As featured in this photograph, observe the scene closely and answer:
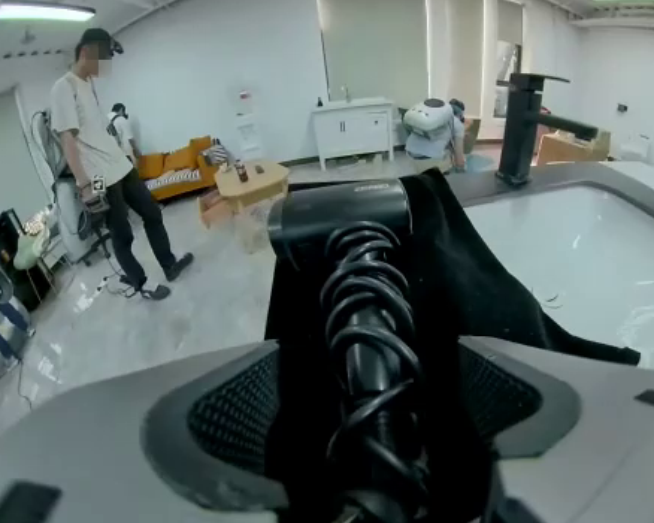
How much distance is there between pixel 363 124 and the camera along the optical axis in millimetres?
2543

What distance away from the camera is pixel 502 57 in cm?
220.6

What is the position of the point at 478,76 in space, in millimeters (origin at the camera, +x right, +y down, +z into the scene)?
(2384, -3048, 2431)

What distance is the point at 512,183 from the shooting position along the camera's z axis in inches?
11.30

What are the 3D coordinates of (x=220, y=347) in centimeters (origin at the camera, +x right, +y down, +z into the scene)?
(-54.9, 43.9, 111.7)

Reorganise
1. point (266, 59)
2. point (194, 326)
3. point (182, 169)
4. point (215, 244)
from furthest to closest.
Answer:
point (182, 169)
point (266, 59)
point (215, 244)
point (194, 326)

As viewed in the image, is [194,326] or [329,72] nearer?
[194,326]

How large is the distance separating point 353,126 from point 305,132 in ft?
2.647

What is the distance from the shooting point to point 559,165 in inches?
12.60

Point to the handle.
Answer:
(368, 320)

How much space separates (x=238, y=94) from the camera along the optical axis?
2.474m

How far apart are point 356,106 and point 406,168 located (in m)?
1.016

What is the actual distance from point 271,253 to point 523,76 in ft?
5.364

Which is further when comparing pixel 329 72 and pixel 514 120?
pixel 329 72

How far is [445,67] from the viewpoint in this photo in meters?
2.386

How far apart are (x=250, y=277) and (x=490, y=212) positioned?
1.446 m

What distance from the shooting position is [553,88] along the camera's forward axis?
2136mm

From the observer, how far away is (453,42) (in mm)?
2117
